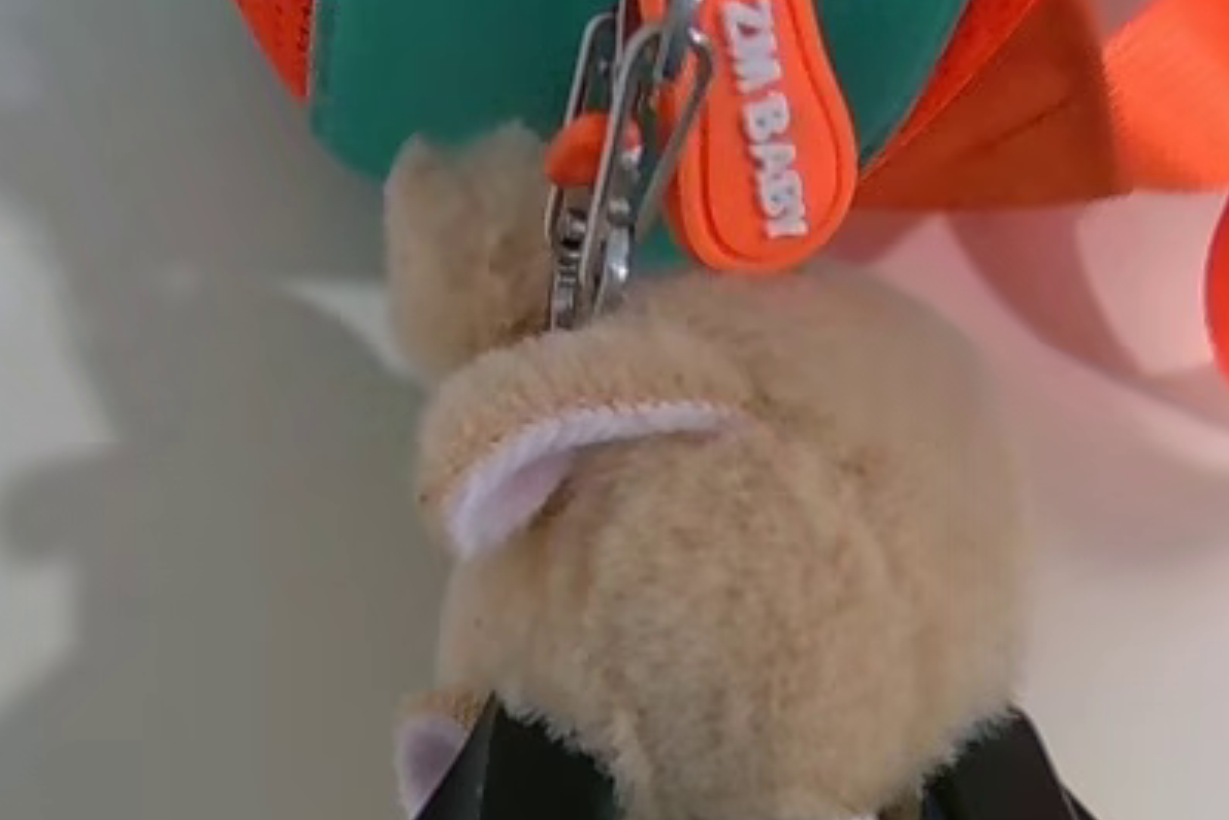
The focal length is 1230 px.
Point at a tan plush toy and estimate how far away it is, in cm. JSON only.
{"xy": [719, 595], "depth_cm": 7.0}
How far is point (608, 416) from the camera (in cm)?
7.3
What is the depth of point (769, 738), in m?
0.070
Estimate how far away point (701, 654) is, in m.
0.070
